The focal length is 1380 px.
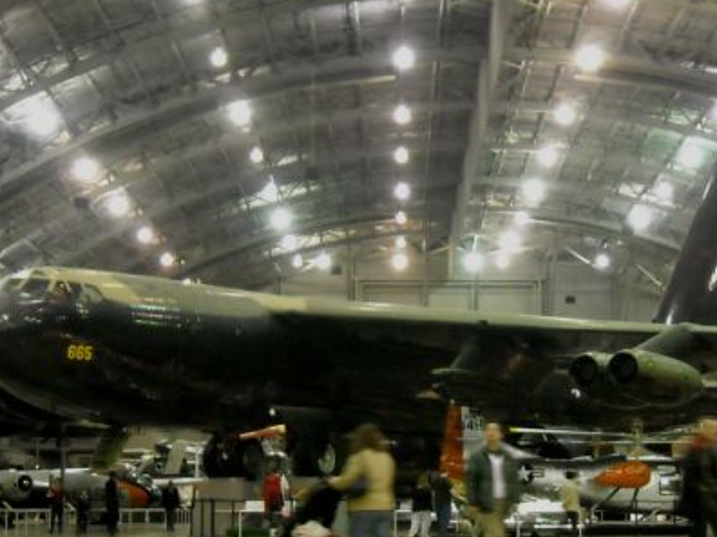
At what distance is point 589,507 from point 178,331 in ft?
42.8

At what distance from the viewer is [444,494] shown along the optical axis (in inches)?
1023

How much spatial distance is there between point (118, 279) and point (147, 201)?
34.7 meters

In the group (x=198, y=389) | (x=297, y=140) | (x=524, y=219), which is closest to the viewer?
(x=198, y=389)

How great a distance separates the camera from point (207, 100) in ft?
148

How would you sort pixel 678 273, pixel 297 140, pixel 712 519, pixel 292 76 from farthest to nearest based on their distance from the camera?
pixel 297 140 > pixel 292 76 > pixel 678 273 > pixel 712 519

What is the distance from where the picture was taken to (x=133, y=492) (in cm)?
4449

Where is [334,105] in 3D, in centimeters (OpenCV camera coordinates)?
(-91, -609, 5162)

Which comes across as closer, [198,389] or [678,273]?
[198,389]

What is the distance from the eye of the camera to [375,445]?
12.6 m

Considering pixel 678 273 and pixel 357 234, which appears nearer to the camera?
pixel 678 273

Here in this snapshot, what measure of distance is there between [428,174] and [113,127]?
20.6 meters

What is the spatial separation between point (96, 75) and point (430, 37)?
11044mm

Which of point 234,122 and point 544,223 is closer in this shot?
point 234,122

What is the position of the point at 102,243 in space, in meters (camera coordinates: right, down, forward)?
(-11.17, -1.10, 60.36)

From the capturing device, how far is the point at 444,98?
52.3 meters

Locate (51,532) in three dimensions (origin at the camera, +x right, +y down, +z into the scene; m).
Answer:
(-6.85, 5.90, 30.80)

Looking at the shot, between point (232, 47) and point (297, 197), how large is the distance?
18564 millimetres

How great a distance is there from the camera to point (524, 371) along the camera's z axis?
87.1 ft

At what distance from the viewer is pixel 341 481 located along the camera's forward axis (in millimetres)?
12443

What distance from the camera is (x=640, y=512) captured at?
32.3 m

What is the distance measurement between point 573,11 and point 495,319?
21.6m

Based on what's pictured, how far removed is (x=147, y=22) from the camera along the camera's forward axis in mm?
40658
